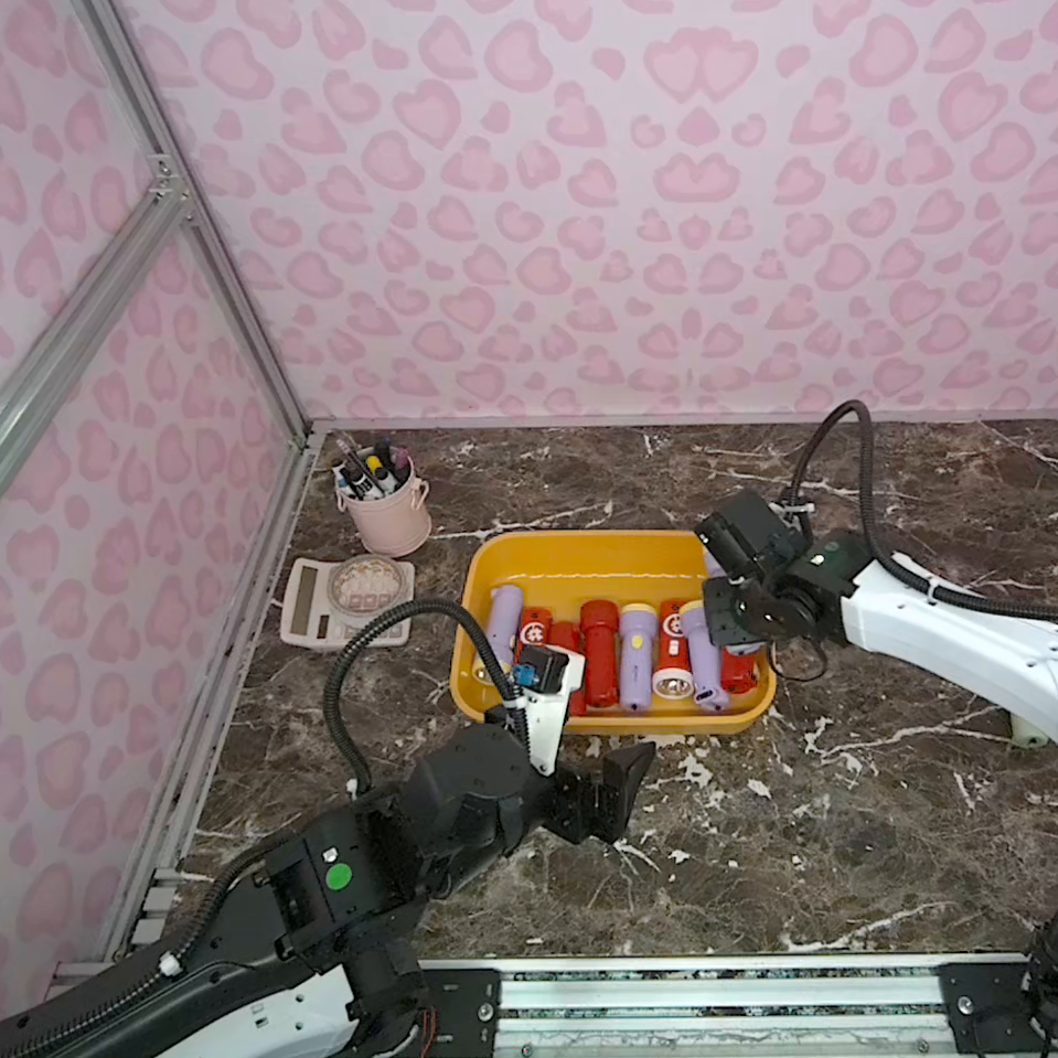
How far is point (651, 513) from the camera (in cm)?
112.8
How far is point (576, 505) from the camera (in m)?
1.136
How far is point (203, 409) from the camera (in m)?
1.045
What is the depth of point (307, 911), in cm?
49.9
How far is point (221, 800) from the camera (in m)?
0.884
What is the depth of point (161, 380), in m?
0.959
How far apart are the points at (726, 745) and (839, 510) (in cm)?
37.6
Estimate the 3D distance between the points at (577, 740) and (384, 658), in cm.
25.8
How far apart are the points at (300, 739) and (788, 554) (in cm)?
60.7
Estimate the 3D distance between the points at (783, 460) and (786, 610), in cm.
58.1
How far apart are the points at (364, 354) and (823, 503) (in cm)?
68.1
